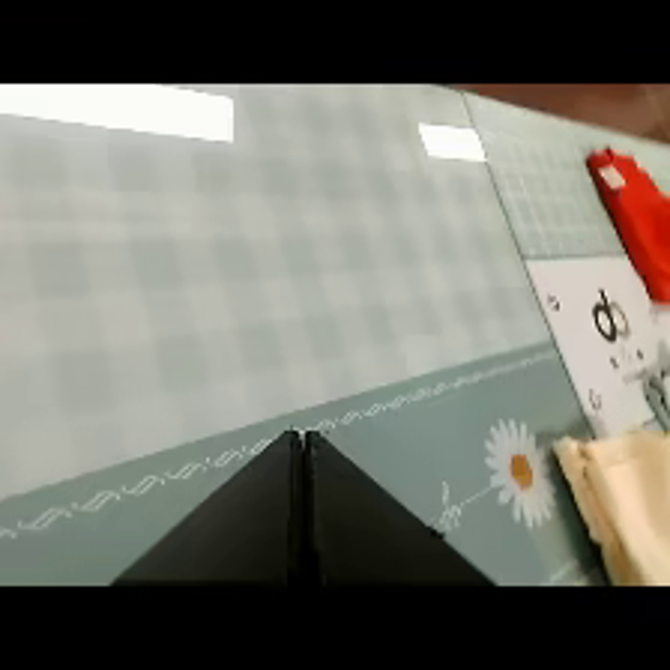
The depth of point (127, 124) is 55cm.
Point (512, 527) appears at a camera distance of 72cm.
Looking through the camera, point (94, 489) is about 45cm away.
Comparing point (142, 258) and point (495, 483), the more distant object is point (495, 483).
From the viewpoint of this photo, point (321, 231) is 67cm away.
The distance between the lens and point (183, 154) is 58cm.
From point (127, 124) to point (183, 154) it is 5cm.
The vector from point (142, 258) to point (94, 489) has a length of 17cm.
